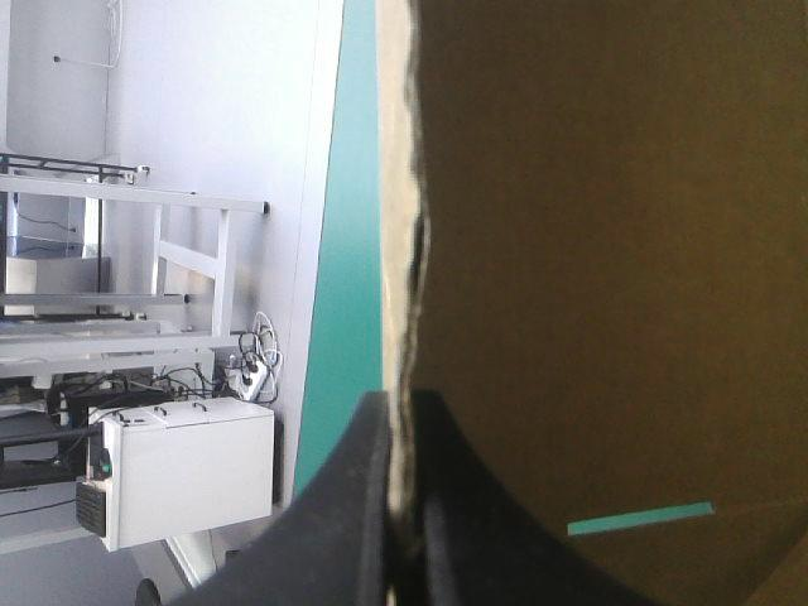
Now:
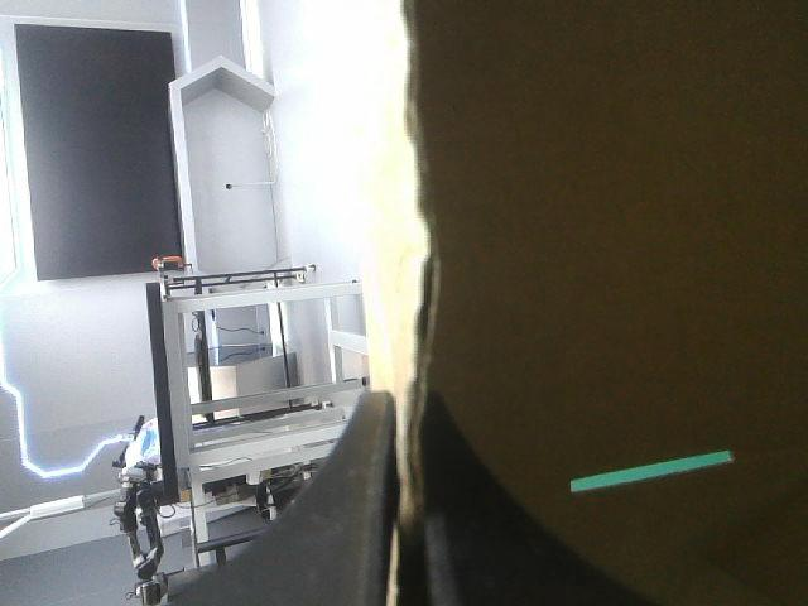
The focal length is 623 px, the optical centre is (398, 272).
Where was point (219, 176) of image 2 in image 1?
[45, 44]
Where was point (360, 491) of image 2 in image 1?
on the gripper
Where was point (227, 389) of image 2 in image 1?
[24, 284]
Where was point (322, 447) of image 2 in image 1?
[129, 358]
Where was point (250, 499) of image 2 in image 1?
[34, 403]
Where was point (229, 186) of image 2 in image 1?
[56, 59]
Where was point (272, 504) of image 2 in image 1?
[64, 409]
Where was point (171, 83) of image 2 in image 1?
out of view
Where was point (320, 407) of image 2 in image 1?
[131, 318]
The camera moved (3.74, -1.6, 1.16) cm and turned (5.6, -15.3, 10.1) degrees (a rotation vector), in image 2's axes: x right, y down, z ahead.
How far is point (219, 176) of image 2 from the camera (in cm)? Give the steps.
Same point in image 1: (45, 44)
Lens distortion: small
Without the rotation = (45, 44) rotated by (-5.6, 15.3, -10.1) degrees = (221, 174)
Shift in x = 221 - 219 = 2 px, too small to triangulate
Estimated depth ~ 462.9 cm
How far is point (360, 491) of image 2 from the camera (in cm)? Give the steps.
Same point in image 1: it moves with the camera, so can't triangulate
Estimated depth ~ 8.2 cm
